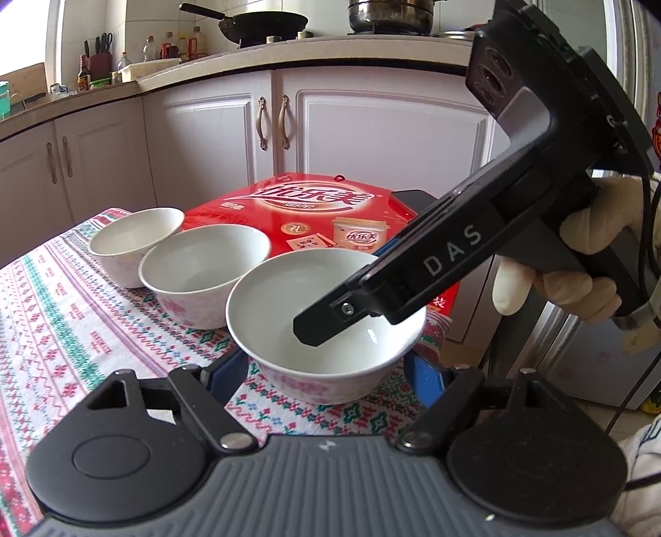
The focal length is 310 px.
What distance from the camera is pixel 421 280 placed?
0.302ft

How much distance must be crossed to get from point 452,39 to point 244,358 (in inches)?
23.95

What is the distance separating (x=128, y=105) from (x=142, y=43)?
1.393 feet

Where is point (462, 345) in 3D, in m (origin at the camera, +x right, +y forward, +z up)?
(0.385, 0.808, -0.195)

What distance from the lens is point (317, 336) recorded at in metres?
0.13

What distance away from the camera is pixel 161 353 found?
206 mm

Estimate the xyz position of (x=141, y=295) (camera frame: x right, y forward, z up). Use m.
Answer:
(-0.182, 0.263, -0.018)

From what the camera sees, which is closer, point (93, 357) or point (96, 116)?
point (93, 357)

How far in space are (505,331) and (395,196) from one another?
18.08 inches

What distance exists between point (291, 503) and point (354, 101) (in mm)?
709

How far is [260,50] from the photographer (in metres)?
0.57

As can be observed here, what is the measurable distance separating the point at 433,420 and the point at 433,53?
60.9cm

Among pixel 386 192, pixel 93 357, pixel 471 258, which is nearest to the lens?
pixel 471 258

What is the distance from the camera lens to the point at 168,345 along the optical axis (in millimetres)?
214

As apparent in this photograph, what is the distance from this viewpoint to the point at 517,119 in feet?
0.39

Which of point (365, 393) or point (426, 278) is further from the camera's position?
point (365, 393)

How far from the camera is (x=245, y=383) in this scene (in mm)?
190

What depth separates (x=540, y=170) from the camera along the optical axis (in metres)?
0.08

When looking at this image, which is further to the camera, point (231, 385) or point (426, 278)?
point (231, 385)

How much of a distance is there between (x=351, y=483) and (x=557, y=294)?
13.1cm

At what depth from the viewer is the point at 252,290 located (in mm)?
178

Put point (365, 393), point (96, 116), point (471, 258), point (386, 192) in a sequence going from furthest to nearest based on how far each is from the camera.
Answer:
point (96, 116)
point (386, 192)
point (365, 393)
point (471, 258)

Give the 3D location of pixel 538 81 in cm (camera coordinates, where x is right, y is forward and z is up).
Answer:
(8.0, 7.7, 7.4)
